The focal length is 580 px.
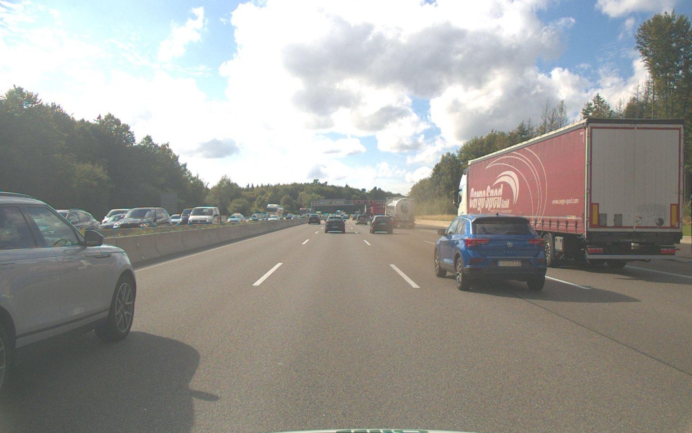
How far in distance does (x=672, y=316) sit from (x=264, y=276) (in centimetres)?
885

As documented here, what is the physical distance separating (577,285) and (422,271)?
13.8 feet

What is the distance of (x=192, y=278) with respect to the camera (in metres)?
13.7

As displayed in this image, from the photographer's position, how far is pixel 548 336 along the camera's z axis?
7.37 m

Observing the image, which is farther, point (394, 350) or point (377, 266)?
point (377, 266)

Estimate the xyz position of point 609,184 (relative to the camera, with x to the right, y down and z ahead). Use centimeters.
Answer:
(615, -65, 1388)

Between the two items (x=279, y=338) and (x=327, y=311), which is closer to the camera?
(x=279, y=338)

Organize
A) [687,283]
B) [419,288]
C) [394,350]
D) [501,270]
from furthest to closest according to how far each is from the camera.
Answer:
1. [687,283]
2. [419,288]
3. [501,270]
4. [394,350]

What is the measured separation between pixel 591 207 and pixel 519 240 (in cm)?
554

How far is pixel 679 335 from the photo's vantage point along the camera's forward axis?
24.8 ft

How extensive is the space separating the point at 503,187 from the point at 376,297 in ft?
44.2

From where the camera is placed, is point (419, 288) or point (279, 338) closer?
point (279, 338)

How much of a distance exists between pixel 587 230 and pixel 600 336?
813 centimetres

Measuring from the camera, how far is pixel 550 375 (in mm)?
5552

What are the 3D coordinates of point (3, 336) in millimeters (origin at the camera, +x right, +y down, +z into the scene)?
(-2659, 900, 4444)

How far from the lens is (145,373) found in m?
5.54

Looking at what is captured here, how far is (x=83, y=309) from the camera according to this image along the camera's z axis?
5855 millimetres

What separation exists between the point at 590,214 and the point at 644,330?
7.51 meters

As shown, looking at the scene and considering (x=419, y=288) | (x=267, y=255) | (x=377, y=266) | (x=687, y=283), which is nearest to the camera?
(x=419, y=288)

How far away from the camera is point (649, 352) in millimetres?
6532

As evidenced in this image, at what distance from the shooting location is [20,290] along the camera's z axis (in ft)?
15.4

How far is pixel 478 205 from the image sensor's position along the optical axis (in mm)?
26908

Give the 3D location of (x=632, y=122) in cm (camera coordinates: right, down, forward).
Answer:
(677, -208, 1404)
